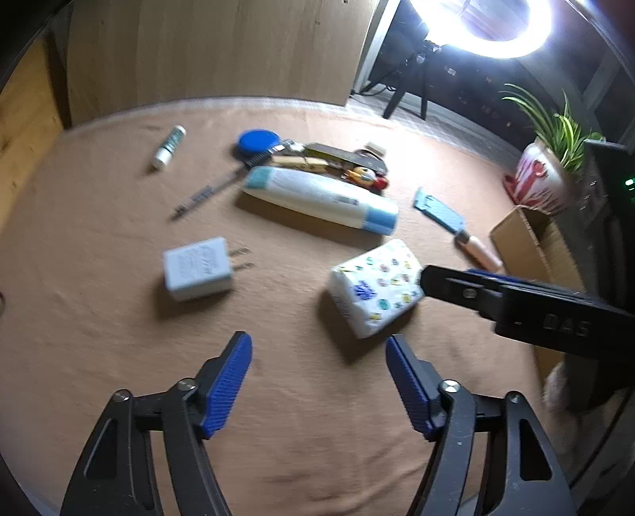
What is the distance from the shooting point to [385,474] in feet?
0.425

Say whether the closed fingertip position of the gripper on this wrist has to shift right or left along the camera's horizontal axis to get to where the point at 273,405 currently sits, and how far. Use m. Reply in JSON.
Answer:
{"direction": "left", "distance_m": 0.029}

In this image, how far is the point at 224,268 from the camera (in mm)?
155

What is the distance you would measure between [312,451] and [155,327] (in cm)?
14.0

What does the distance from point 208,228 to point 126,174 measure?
14.3 centimetres

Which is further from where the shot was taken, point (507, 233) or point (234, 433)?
point (507, 233)

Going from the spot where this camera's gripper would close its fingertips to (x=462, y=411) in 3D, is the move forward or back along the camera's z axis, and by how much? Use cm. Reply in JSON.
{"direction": "back", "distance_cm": 7.4}

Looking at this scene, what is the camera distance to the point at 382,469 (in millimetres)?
131

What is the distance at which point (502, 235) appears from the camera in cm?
26.2

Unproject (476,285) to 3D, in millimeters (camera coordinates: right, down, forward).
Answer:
(81, 7, 106)

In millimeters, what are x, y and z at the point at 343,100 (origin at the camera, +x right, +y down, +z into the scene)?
(44, -304, 356)

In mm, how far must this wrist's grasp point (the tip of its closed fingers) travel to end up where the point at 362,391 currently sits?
68

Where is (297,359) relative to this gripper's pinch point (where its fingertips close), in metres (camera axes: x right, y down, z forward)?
(-0.014, 0.026, 0.030)

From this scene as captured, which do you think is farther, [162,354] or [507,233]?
[507,233]

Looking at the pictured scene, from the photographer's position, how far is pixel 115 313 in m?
0.138

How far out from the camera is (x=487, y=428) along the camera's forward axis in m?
0.055

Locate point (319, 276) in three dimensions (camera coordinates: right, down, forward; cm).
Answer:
(0.1, 0.4, 19.5)

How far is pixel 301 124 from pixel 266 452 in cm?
36.6

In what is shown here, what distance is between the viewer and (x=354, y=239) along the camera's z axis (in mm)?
221

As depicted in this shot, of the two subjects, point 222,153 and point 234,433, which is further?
point 222,153

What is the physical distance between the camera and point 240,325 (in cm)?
16.3

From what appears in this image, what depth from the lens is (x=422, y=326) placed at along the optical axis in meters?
0.195

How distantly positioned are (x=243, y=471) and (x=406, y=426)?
0.403 ft

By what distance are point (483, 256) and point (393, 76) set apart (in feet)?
1.371

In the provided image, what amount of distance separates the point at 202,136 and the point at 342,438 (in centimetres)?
34.3

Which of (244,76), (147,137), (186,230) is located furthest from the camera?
(244,76)

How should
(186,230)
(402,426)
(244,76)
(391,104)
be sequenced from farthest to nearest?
(391,104) → (244,76) → (186,230) → (402,426)
